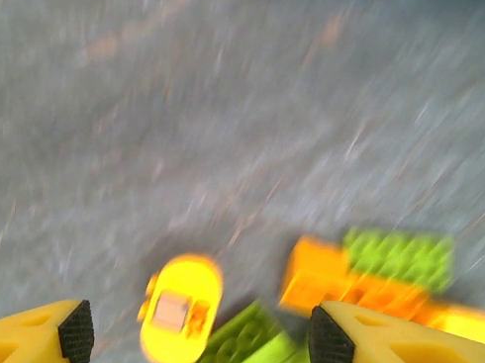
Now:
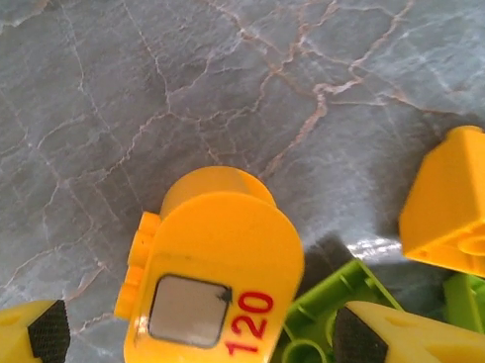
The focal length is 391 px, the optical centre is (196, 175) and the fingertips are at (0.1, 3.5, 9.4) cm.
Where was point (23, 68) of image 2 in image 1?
[110, 208]
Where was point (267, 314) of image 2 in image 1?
[207, 311]
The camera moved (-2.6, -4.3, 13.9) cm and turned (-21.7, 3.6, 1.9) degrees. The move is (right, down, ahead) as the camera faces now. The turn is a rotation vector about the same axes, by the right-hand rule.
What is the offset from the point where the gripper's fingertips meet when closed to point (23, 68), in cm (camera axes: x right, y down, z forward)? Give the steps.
Match in image 1: (110, 208)
Lens distortion: small
Without the rotation = (110, 208) rotated by (21.7, -3.6, -1.9) degrees = (78, 59)
Parallax in x = 78 - 23 = 55 px
Pixels from centre = 78 - 196 = -118 px
Depth = (focal length × move right - pixels from centre × move ahead) / parallax = (391 × (-2.6) - (-118) × 13.9) / 55 = (-1016.6 - (-1640.2)) / 55 = 623.6 / 55 = 11.3 cm
Right of the camera = (x - centre x) × depth / focal length = (23 - 196) × 11.3 / 391 = -5.0 cm
Down from the camera = (y - centre y) × depth / focal length = (68 - 175) × 11.3 / 391 = -3.1 cm
From the fingertips = (right, down, depth) - fingertips = (-5.0, -3.1, 11.3) - (0.1, 3.5, 9.4) = (-5.1, -6.6, 1.9) cm
Would closing now pinch that exact spot? no
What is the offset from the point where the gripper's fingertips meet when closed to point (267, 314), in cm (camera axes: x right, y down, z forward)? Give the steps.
Match in image 1: (207, 311)
Lens distortion: small
Without the rotation = (207, 311) rotated by (21.7, -3.6, -1.9) degrees = (184, 158)
Parallax in y = 158 - 314 = -156 px
Pixels from centre = 158 - 175 = -17 px
Depth = (focal length × move down - pixels from centre × move ahead) / parallax = (391 × (-4.3) - (-17) × 13.9) / (-156) = (-1681.3 - (-236.3)) / (-156) = -1445 / (-156) = 9.3 cm
Right of the camera = (x - centre x) × depth / focal length = (267 - 196) × 9.3 / 391 = 1.7 cm
Down from the camera = (y - centre y) × depth / focal length = (314 - 175) × 9.3 / 391 = 3.3 cm
From the fingertips = (right, down, depth) - fingertips = (1.7, 3.3, 9.3) - (0.1, 3.5, 9.4) = (1.6, -0.2, -0.1) cm
Would closing now pinch that exact spot? yes
